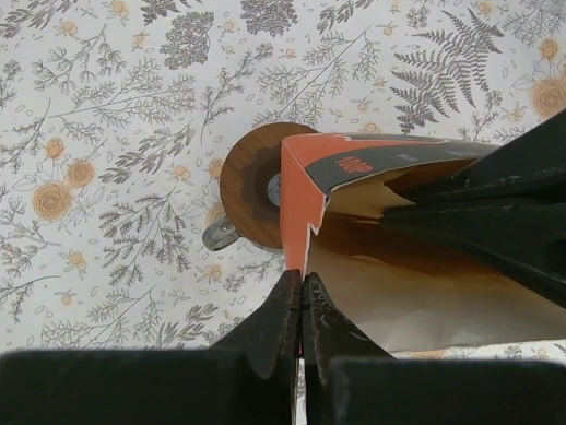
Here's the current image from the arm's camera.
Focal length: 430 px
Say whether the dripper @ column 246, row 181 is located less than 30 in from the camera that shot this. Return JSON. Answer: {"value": true}
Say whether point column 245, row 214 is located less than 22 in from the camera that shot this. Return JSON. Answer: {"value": true}
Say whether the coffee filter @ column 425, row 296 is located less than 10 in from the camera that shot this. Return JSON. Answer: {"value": true}
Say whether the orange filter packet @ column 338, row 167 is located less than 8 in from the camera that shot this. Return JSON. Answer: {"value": true}
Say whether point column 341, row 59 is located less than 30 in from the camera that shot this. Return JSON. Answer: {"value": true}
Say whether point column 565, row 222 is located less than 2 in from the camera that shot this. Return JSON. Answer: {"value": false}
